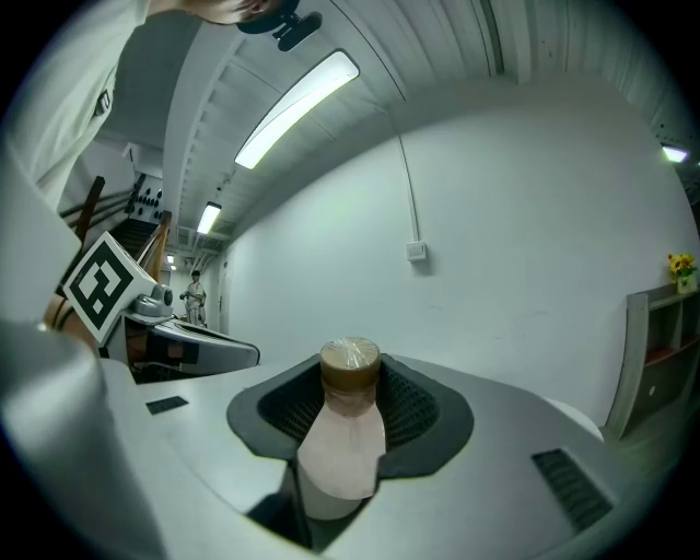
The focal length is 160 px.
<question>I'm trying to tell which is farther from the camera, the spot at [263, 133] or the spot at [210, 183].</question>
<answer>the spot at [210, 183]</answer>
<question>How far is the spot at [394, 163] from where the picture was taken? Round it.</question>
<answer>94 centimetres</answer>
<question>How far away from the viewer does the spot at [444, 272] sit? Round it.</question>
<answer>71 centimetres</answer>
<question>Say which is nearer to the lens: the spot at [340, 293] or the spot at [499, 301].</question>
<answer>the spot at [499, 301]</answer>
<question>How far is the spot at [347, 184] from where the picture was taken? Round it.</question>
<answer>117 centimetres</answer>
